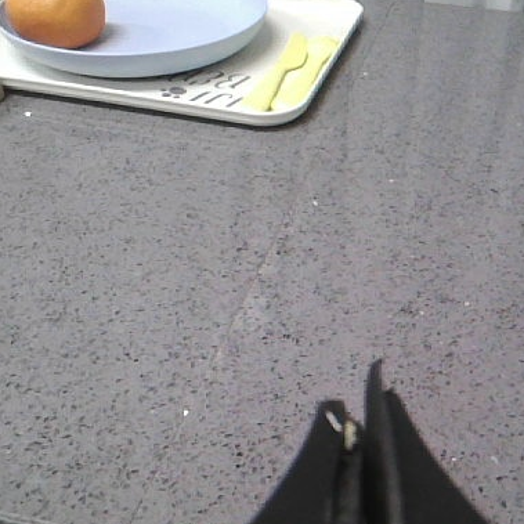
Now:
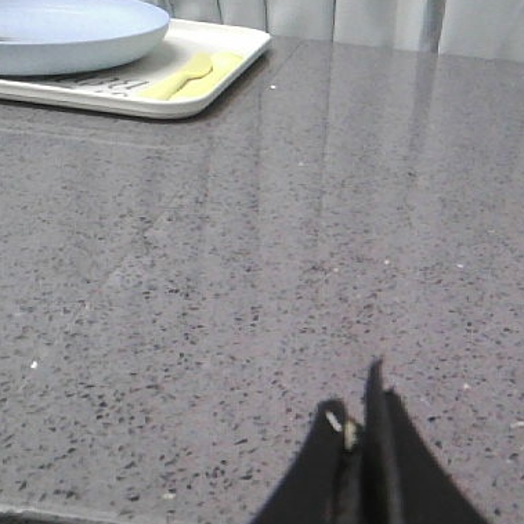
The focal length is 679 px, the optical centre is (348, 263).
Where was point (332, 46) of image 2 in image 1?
[422, 9]
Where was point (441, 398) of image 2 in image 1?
[508, 458]
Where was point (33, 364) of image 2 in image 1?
[184, 412]
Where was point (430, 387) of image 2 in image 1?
[500, 446]
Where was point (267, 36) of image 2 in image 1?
[359, 7]
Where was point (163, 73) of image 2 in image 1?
[263, 64]
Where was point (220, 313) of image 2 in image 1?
[325, 360]
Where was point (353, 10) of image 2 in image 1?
out of view
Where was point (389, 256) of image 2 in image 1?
[469, 296]
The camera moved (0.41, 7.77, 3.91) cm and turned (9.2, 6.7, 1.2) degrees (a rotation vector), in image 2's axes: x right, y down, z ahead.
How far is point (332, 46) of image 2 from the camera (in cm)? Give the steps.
In image 1: (422, 9)
Lens distortion: small
Corrected for the turn = (422, 9) rotated by (-9.2, -6.7, -1.2) degrees = (337, 128)
Disparity in y = 128 - 46 = 82 px
Pixels from centre = 128 - 263 = -135 px
Depth = (focal length * move down - pixels from centre * move ahead) / disparity = (679 * 7.77 - (-135) * 3.91) / 82 = (5275.83 - (-527.85)) / 82 = 5803.68 / 82 = 70.8 cm
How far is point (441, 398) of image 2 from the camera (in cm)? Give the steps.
In image 1: (508, 458)
Lens distortion: small
Corrected for the turn = (508, 458) rotated by (-9.2, -6.7, -1.2) degrees = (438, 574)
Disparity in y = 574 - 398 = 176 px
Pixels from centre = 574 - 263 = 311 px
Depth = (focal length * move down - pixels from centre * move ahead) / disparity = (679 * 7.77 - 311 * 3.91) / 176 = (5275.83 - 1216.01) / 176 = 4059.82 / 176 = 23.1 cm
